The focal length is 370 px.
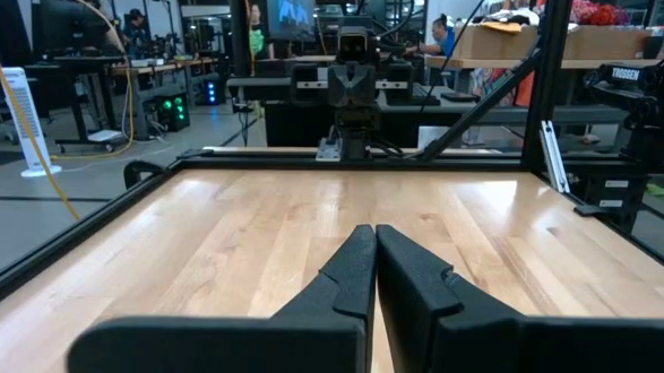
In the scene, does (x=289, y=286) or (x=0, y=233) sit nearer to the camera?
(x=289, y=286)

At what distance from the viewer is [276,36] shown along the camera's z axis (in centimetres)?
108.5

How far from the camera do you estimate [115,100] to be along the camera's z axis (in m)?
4.746

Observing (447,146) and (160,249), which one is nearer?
(160,249)

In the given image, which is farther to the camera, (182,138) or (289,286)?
(182,138)

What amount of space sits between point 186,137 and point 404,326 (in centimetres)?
499.0

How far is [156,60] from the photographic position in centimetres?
499.6

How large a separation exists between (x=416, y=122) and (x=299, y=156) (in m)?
0.464

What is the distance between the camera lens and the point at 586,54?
6.877 ft

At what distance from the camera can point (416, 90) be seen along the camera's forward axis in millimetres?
1235

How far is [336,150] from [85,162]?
4.139 metres

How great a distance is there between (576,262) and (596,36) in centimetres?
225.9

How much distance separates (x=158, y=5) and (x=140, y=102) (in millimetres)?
1620

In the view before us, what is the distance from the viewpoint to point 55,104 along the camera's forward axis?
14.184 feet

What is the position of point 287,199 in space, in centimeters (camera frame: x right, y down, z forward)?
(-7.5, 2.2, 63.3)

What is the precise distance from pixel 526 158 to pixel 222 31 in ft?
19.063

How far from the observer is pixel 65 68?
395.9 cm

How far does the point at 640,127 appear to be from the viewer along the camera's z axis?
712 millimetres

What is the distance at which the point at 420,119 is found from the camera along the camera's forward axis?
111.2 cm

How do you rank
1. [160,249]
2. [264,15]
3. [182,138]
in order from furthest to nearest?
[182,138] → [264,15] → [160,249]

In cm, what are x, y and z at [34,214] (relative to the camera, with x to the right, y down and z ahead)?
(-223.5, 20.8, 278.3)

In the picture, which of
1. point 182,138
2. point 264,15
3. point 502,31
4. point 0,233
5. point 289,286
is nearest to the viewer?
point 289,286

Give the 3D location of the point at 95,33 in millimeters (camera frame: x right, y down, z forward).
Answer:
(-2721, -1766, 4243)
